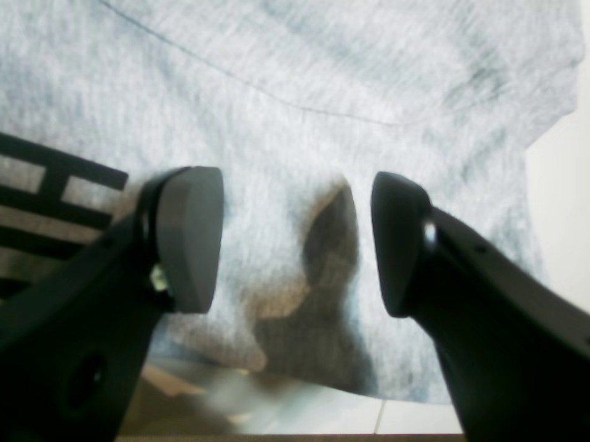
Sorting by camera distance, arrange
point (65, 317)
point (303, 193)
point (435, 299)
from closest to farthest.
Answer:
point (65, 317) → point (435, 299) → point (303, 193)

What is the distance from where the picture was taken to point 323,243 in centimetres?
12.8

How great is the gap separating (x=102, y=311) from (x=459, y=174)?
13.7 cm

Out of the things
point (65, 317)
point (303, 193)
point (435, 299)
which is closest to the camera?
point (65, 317)

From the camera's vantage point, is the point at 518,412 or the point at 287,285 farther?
the point at 287,285

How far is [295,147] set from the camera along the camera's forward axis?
0.396ft

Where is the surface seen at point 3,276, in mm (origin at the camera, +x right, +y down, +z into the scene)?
(-86, 17, 99)

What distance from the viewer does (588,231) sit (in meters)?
0.18

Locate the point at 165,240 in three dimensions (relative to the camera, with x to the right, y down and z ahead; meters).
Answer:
(-0.030, 0.004, 0.077)

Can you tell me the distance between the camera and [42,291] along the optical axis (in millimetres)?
63

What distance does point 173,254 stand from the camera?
0.258ft

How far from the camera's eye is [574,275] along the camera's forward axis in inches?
7.23

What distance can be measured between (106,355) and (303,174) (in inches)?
3.18

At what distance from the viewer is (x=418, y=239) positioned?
0.258ft

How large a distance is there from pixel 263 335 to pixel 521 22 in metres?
0.16

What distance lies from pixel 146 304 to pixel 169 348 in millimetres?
41

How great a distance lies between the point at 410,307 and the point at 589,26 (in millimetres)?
164

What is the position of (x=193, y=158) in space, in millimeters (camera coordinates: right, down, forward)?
(-34, -21, 111)

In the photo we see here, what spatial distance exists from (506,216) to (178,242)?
14.6 cm

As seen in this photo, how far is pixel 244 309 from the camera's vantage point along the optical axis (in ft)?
0.40

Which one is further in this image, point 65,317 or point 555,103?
point 555,103

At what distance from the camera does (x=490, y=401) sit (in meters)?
0.07

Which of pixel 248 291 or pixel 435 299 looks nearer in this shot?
pixel 435 299
